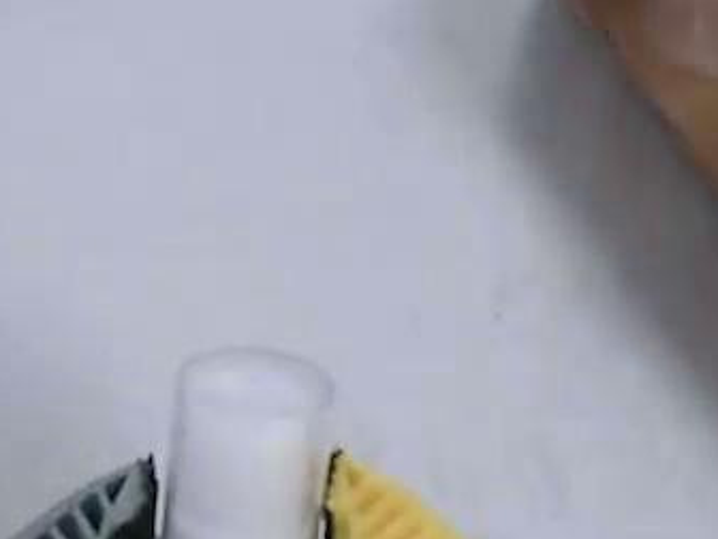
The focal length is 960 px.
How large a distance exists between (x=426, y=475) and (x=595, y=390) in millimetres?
54

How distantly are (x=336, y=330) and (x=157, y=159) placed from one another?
0.080m

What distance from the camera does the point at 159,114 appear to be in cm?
30.5

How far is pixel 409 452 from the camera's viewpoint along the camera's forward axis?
28.8cm

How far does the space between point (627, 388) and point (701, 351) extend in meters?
0.021

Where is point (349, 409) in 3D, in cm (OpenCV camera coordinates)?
(-0.3, 4.3, 29.2)

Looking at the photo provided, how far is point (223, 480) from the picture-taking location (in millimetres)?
120

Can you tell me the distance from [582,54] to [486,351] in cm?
8.3

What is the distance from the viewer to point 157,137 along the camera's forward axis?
1.002 feet

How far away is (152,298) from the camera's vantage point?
1.020ft

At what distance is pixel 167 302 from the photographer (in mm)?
309

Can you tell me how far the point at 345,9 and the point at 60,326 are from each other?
14.0 cm

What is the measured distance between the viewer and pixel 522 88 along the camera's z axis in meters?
0.273

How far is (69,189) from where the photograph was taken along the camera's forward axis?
0.317m

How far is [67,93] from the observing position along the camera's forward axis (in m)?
0.313

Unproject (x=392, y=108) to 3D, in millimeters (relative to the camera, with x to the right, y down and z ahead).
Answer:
(9, -46, 284)

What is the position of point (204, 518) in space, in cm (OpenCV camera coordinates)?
(-2.0, 3.2, 12.0)

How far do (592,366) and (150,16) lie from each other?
0.555 ft
